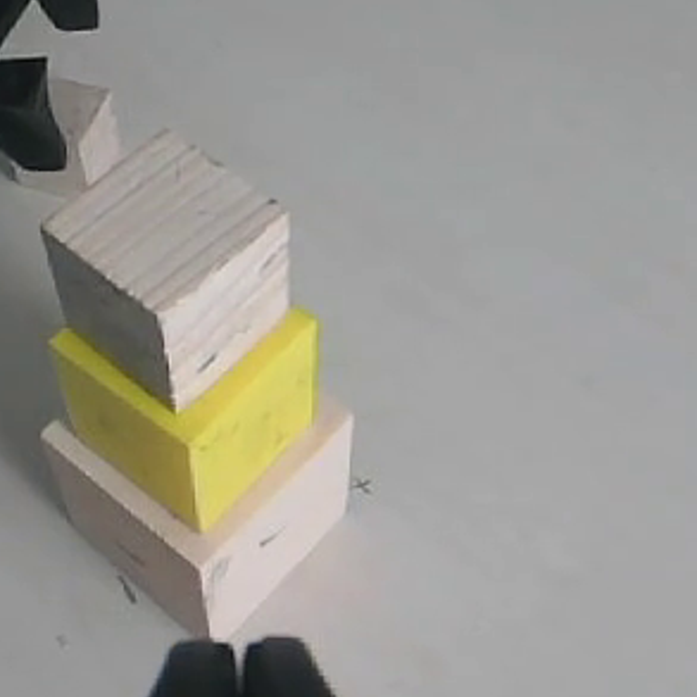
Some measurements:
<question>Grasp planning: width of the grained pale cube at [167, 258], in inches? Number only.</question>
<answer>2.7</answer>
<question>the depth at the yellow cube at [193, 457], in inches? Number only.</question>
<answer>13.9</answer>
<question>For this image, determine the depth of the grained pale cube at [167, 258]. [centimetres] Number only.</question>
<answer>31.9</answer>
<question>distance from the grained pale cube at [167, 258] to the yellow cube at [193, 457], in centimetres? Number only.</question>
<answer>6.6</answer>
